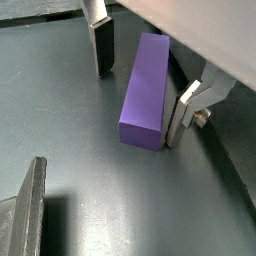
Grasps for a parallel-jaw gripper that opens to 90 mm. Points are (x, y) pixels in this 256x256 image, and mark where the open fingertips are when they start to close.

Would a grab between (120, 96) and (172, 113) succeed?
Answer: Yes

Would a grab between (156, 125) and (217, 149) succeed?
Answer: No

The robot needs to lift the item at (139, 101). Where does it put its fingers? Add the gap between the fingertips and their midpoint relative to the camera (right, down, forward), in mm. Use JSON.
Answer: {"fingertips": [[121, 82], [176, 94]], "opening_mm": 55, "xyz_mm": [23, -30, 155]}

